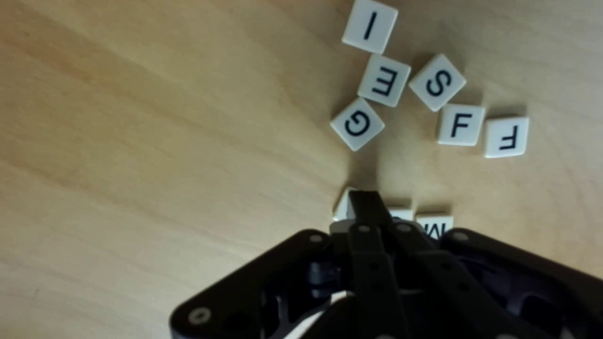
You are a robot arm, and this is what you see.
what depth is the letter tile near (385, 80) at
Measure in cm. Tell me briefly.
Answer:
It's 15.0 cm away.
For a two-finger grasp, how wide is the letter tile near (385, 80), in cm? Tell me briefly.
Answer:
roughly 1.9 cm
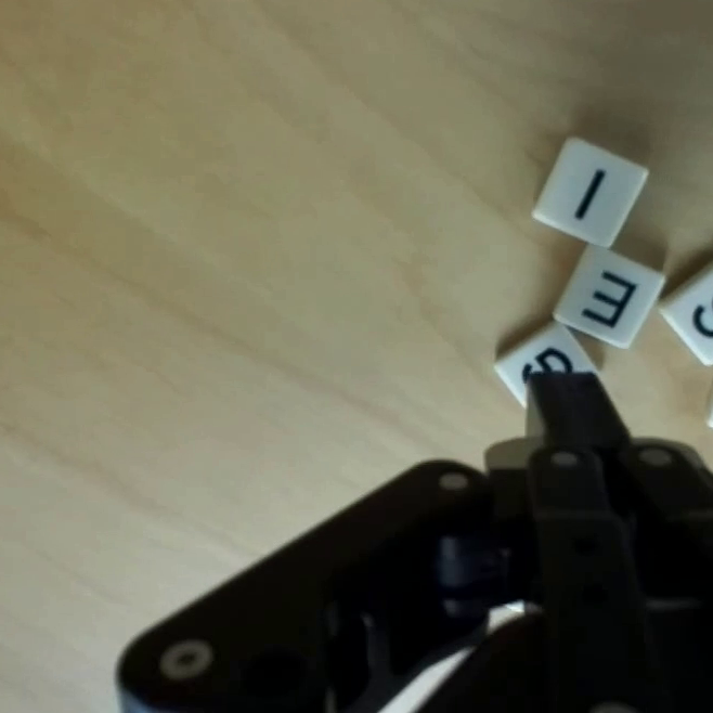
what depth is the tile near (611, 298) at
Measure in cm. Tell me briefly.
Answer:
It's 17.3 cm away.
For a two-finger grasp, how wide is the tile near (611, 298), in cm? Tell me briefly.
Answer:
roughly 1.9 cm
